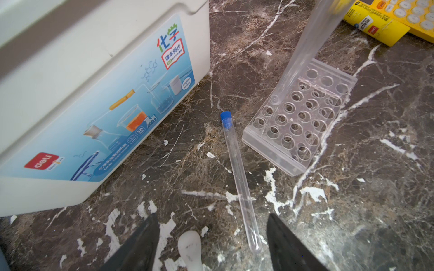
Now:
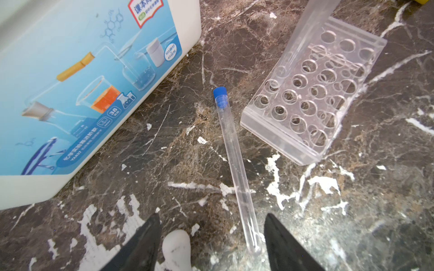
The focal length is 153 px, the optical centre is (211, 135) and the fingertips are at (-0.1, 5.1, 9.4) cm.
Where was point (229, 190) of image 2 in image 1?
[233, 197]
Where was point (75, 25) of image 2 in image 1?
[127, 73]
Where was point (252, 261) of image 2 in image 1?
[253, 259]
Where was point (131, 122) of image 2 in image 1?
[150, 139]
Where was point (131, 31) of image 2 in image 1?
[161, 72]
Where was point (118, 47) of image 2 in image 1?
[150, 84]
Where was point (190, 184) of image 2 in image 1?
[200, 192]
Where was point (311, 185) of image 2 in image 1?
[302, 194]
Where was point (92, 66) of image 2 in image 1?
[131, 98]
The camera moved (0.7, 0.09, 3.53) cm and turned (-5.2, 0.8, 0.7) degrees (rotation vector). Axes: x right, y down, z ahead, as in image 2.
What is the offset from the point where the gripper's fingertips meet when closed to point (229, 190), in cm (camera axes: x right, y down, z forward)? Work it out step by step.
Match in image 1: (233, 197)
Lens distortion: small
Corrected for the turn = (233, 197) rotated by (5.2, -0.8, -0.7) degrees = (231, 181)
Shift in y = 181 - 190 = -9 px, too small to triangulate
Estimated depth ≈ 15.9 cm
Right of the camera ≈ 1.9 cm
Down from the camera ≈ 5.4 cm
Offset = (right, down, depth) - fingertips = (1.9, 5.4, 15.9) - (-0.1, 5.1, 9.4) = (2.0, 0.3, 6.5) cm
Between the fingers? no
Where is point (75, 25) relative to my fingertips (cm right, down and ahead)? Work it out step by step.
Match in image 1: (127, 73)
Lens distortion: small
Corrected for the turn = (127, 73) rotated by (5.2, -0.8, -0.7) degrees = (120, 57)
Shift in x = 120 - 75 = 45 px
Pixels from centre = 120 - 211 = -91 px
Depth = (focal length · move right - pixels from centre · move ahead) / shift = (153 · 0.7 - (-91) · 3.53) / 45 = (107.1 - (-321.23)) / 45 = 428.33 / 45 = 9.5 cm
Right of the camera ≈ -8.5 cm
Down from the camera ≈ -6.4 cm
Offset = (right, down, depth) - fingertips = (-8.5, -6.4, 9.5) - (-0.1, 5.1, 9.4) = (-8.4, -11.5, 0.1) cm
Between the fingers? no
